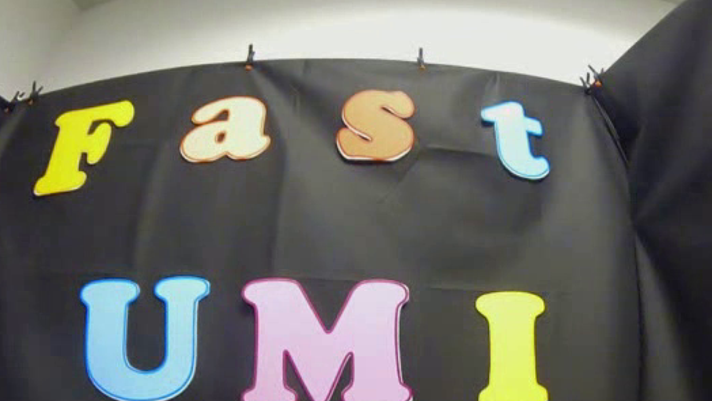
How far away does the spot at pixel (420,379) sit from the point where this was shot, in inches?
32.3
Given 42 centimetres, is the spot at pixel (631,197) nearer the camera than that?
no
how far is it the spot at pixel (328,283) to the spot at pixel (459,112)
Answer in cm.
63.4
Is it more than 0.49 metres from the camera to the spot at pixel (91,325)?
yes
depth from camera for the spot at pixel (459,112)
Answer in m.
1.170
